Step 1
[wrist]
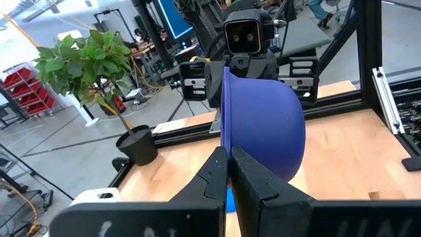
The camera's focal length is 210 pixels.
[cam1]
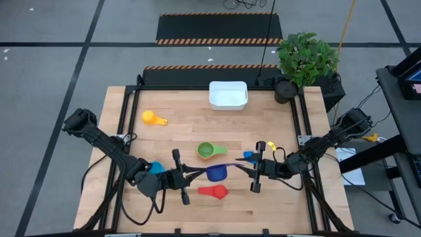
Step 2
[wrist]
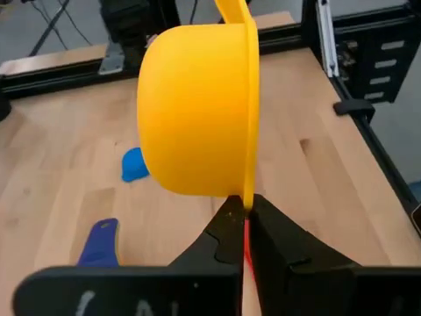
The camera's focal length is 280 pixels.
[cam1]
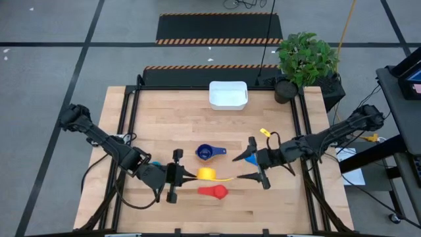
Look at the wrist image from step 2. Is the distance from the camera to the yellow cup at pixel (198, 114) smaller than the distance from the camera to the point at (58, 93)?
Yes
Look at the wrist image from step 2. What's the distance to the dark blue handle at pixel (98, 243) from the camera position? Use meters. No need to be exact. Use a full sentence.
Judging by eye, the dark blue handle at pixel (98, 243) is 0.30 meters from the camera.
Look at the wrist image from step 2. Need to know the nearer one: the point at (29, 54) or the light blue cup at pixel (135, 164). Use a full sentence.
Between the point at (29, 54) and the light blue cup at pixel (135, 164), the one more in the foreground is the light blue cup at pixel (135, 164).
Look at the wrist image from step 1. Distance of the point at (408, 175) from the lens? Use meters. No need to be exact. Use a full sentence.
The point at (408, 175) sits 0.36 meters from the camera.
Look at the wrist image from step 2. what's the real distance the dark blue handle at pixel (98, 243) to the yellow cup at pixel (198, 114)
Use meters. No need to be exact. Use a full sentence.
Measured point to point, the dark blue handle at pixel (98, 243) and the yellow cup at pixel (198, 114) are 0.26 meters apart.
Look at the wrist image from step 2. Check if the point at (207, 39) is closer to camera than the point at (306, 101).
Yes
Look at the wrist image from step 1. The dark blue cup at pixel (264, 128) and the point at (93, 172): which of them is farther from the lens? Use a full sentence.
Between the dark blue cup at pixel (264, 128) and the point at (93, 172), the greater distance from the camera belongs to the point at (93, 172).
